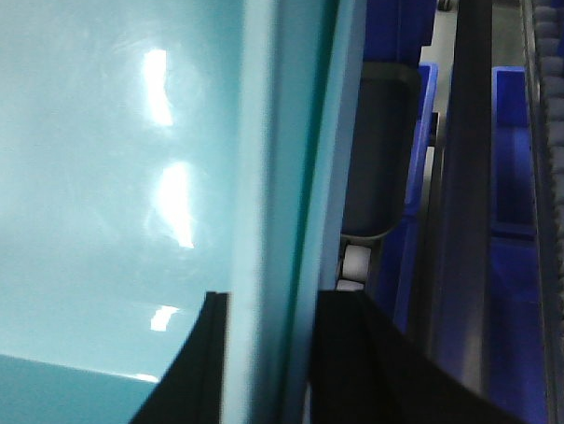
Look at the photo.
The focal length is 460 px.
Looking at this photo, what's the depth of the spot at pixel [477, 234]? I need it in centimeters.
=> 35.4
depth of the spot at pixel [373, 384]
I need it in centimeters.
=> 8.1
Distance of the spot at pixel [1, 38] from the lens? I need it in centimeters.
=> 19.2
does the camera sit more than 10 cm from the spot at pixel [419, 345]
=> yes
